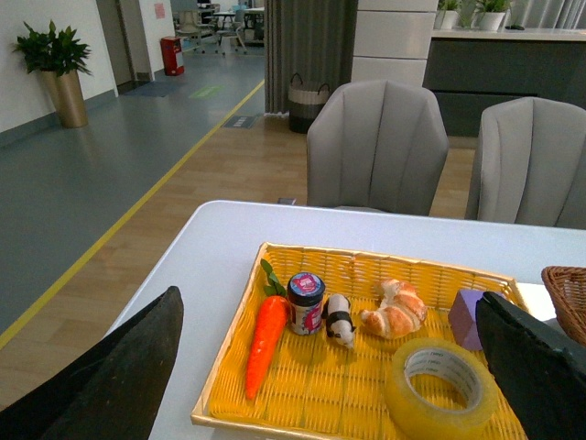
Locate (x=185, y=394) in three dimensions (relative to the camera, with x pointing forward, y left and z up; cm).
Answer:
(44.3, 13.0, -20.7)

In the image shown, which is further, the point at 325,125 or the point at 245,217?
the point at 325,125

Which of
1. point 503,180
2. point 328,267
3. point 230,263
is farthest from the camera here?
point 503,180

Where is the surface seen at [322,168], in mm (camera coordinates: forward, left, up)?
(1167, -98, 180)

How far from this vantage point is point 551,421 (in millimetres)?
74

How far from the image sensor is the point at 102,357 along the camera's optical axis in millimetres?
71

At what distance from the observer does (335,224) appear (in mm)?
786

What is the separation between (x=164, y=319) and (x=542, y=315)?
2.080 ft

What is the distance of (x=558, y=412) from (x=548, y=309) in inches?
23.98

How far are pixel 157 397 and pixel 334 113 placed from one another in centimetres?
109.1

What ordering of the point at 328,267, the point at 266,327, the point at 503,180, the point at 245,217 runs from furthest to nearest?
1. the point at 503,180
2. the point at 245,217
3. the point at 328,267
4. the point at 266,327

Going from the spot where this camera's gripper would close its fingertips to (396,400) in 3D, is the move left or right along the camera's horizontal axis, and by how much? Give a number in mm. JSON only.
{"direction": "right", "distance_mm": 105}

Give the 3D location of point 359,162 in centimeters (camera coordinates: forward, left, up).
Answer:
(116.0, -21.4, 19.7)

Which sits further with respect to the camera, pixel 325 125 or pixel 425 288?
pixel 325 125

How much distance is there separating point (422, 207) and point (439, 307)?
612 mm

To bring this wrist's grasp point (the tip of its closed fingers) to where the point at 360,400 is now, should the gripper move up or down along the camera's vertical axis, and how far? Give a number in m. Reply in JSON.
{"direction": "down", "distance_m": 0.186}

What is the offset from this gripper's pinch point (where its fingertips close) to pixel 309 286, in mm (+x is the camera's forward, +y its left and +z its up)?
(373, -14, -59)

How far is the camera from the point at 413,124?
105.5 cm

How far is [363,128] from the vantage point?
1110 millimetres

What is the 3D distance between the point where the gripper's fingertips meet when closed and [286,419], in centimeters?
36.3

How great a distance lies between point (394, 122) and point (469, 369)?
2.685ft

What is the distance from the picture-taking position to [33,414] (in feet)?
0.192

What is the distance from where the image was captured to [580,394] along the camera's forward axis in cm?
6.7

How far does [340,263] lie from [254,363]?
0.205 m

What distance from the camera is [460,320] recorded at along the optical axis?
0.490m

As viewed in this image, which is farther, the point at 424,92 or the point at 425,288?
the point at 424,92

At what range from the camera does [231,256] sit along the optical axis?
0.691 m
